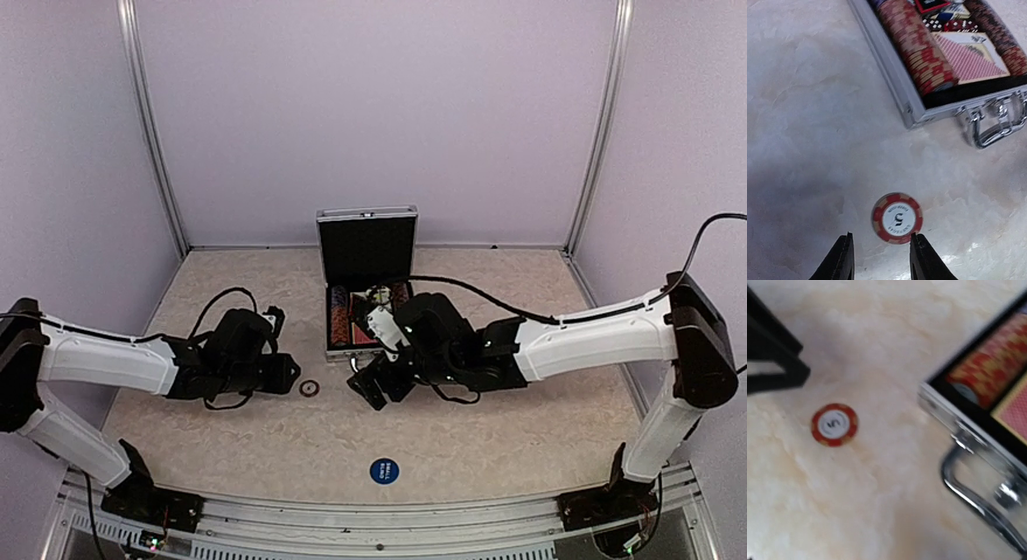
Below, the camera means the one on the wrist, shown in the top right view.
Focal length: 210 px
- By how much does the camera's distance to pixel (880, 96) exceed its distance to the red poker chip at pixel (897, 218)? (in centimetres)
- The distance from the camera to pixel (880, 96) minus the distance to the red poker chip at pixel (897, 218) comes out to 2.7 cm.
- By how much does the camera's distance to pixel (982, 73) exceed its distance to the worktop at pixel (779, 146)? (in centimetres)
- The distance from the camera to pixel (982, 73) minus the distance to the worktop at pixel (779, 146) comes out to 4.7 cm.
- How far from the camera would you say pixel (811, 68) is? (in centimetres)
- The scene depth at pixel (811, 68) is 17.0 cm.
